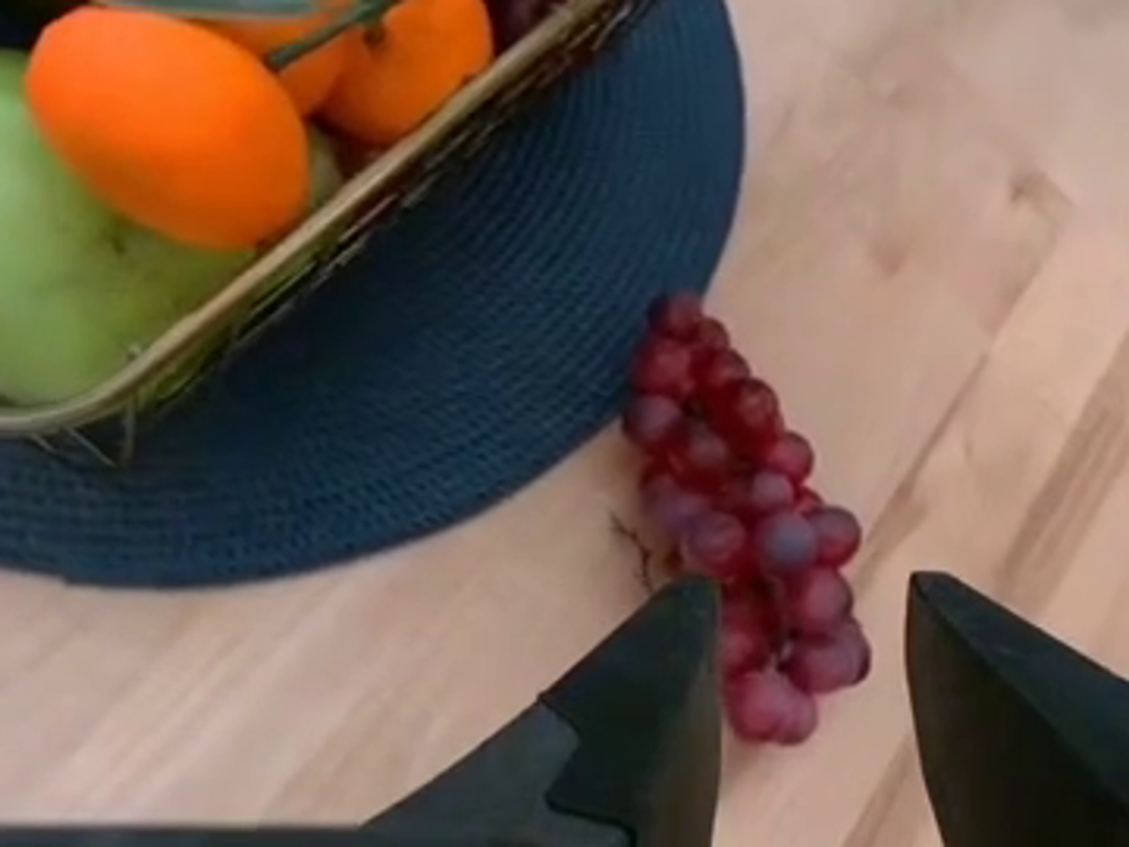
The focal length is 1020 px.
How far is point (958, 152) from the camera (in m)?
0.426
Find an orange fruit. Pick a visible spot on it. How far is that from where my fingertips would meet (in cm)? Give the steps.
Where the fingertips would meet: at (811, 626), depth ≈ 11.0 cm
Orange fruit: at (167, 120), depth ≈ 15.4 cm
Forward = object depth - fingertip depth = 15.4 - 11.0 = 4.4 cm
Right of the fingertips ≈ -9.4 cm
Down from the fingertips ≈ -6.9 cm
Distance = √(forward² + right² + down²) = √(4.4² + (-9.4)² + (-6.9)²) = 12.5 cm
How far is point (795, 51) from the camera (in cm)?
40.9
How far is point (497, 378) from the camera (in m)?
0.316
